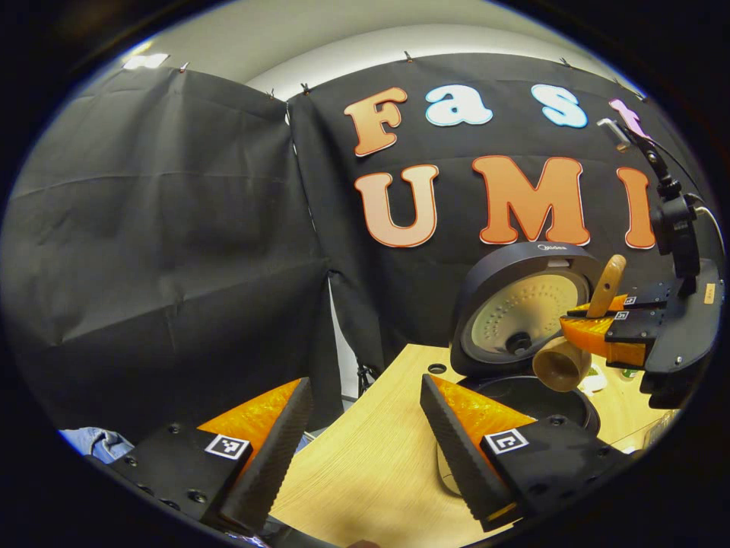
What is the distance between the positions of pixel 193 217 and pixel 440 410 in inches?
28.28

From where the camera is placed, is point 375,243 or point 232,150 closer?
point 232,150

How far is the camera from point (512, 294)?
0.264m

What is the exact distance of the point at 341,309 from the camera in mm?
1102

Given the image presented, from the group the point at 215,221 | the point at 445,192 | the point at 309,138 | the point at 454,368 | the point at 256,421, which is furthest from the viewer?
the point at 309,138

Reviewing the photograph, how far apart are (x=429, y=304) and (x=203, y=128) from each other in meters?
1.075

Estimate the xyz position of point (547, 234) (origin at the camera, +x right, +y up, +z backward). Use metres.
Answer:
(0.537, 0.135, -0.557)

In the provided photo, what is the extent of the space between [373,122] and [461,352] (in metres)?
0.933

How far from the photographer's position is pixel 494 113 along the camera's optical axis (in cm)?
54.5

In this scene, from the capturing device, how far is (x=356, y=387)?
124.4cm

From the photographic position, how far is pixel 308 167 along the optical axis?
0.971 m

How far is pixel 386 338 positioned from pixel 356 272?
1.238 feet

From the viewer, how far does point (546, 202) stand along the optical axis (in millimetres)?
535

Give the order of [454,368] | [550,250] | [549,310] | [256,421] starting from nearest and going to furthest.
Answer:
[256,421] → [550,250] → [549,310] → [454,368]

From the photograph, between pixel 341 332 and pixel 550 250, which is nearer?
pixel 550 250

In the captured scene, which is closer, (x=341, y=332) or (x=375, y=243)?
(x=375, y=243)

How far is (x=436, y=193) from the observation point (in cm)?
73.2

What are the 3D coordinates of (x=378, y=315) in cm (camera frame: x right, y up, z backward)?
(6.1, -21.4, -109.0)

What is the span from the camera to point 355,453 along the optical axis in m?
0.334

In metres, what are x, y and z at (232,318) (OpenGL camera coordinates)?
(-0.386, -0.146, -0.622)

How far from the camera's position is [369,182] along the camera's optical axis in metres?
0.865

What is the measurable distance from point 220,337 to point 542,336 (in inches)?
29.56

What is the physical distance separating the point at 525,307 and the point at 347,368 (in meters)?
1.128
